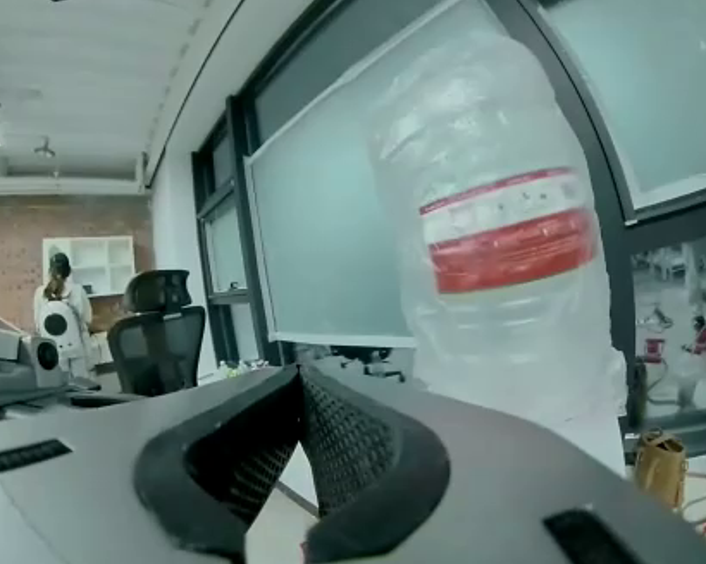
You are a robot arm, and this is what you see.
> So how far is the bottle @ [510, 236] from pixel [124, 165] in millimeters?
3667 mm
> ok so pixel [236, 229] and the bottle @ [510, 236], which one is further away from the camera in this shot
pixel [236, 229]
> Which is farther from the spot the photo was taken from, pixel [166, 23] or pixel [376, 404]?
pixel [166, 23]
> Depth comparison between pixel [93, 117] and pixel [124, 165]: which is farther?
pixel [124, 165]
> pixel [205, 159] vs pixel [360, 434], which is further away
pixel [205, 159]
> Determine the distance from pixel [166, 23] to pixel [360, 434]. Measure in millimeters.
2167 mm
